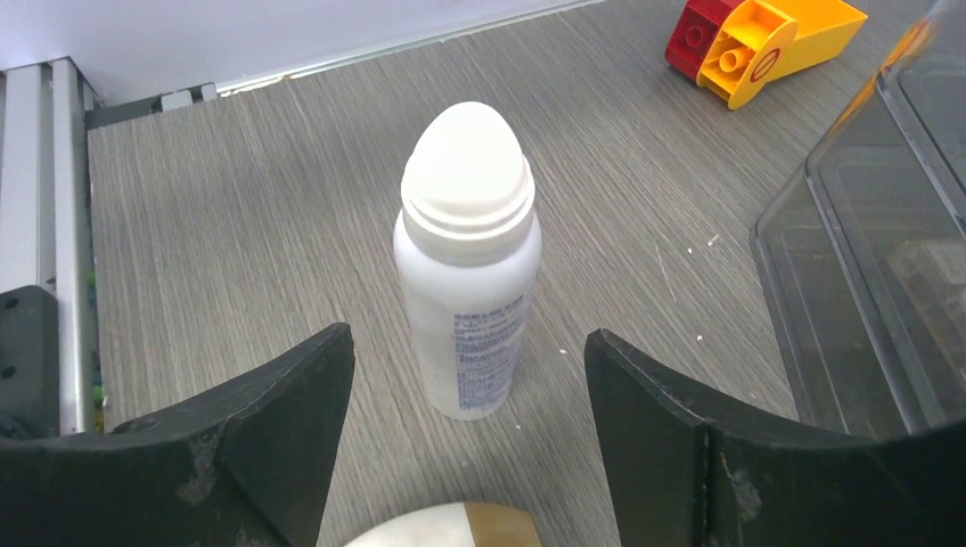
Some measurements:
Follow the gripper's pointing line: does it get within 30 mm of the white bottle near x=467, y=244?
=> No.
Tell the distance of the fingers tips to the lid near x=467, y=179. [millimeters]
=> 55 mm.
